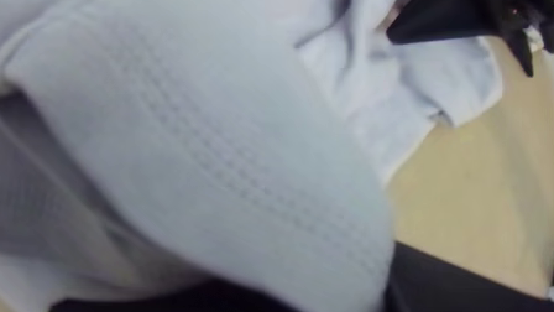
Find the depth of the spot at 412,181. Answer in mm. approximately 329 mm
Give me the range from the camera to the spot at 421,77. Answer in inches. approximately 12.5 in
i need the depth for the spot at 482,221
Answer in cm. approximately 38.6 cm
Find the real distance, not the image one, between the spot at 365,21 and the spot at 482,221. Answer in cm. approximately 24.4 cm
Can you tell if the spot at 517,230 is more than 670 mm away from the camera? no
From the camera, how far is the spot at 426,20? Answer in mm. approximately 263 mm
